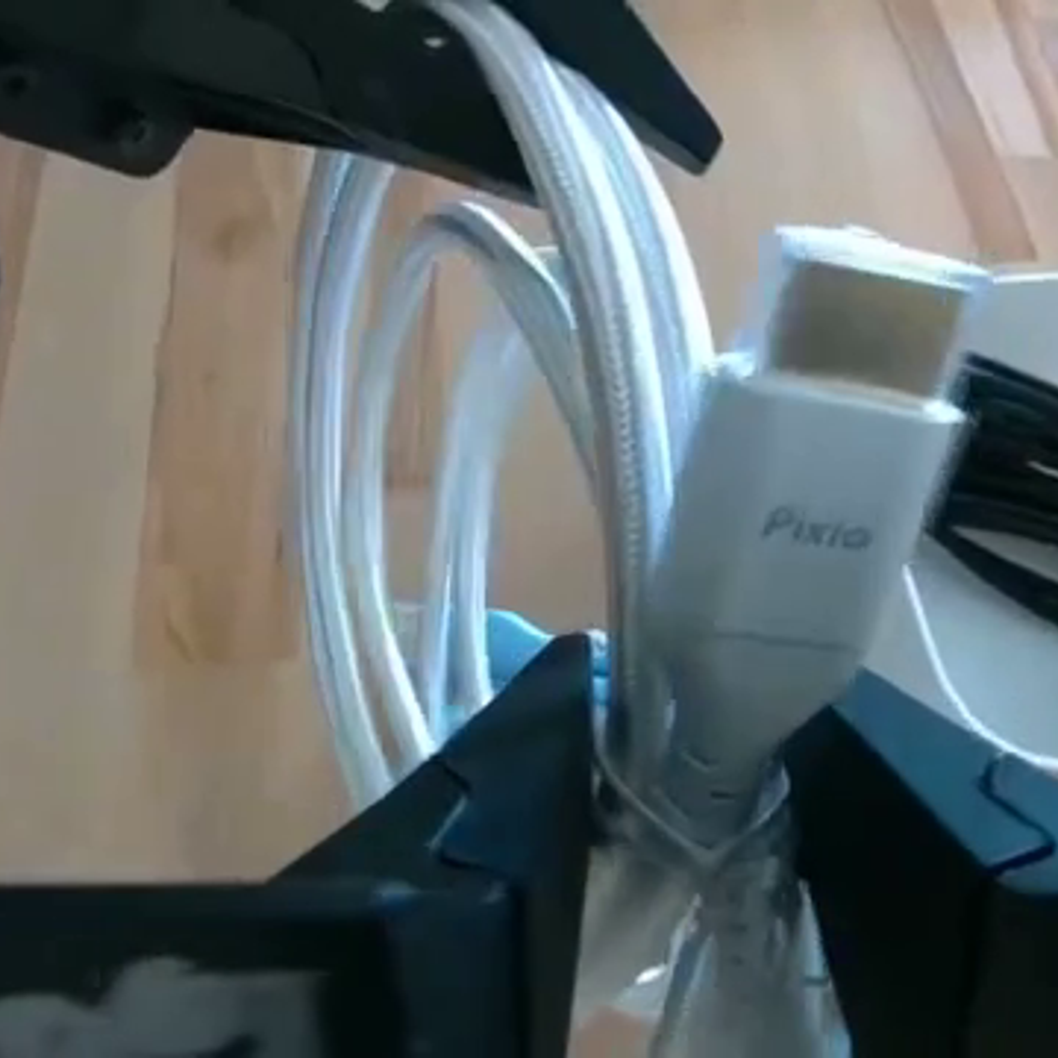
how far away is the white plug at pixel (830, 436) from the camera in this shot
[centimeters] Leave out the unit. 7.4
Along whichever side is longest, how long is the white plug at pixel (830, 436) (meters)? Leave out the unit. 0.052
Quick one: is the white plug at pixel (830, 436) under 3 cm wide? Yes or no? Yes.
